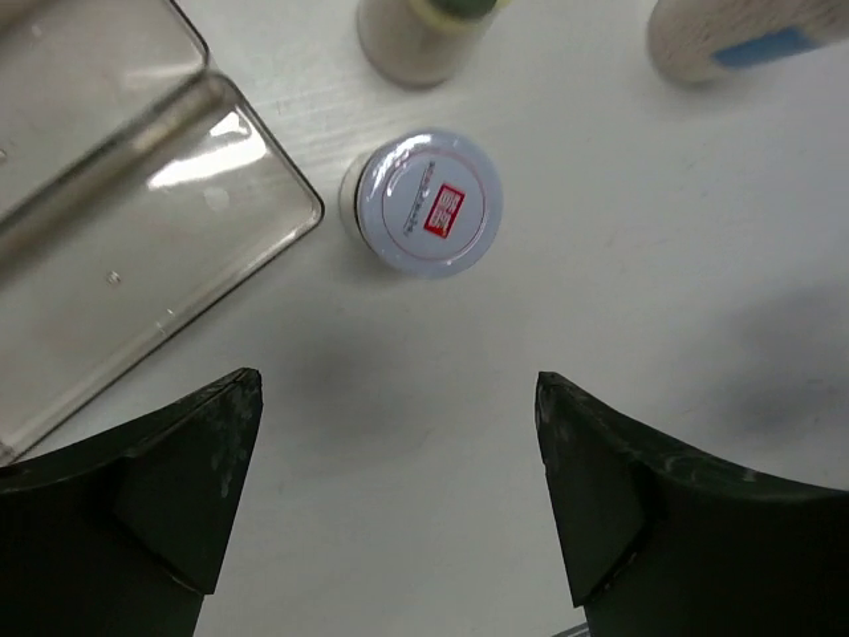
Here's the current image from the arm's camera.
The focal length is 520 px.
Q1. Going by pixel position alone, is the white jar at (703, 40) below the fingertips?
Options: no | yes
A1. no

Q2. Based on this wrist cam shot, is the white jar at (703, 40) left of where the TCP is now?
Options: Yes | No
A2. No

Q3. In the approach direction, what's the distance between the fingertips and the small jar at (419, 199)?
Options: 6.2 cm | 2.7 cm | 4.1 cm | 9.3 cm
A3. 9.3 cm

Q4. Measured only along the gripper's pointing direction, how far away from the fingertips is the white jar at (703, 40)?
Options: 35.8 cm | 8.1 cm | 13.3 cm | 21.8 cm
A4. 21.8 cm

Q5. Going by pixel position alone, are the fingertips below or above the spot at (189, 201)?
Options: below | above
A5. below

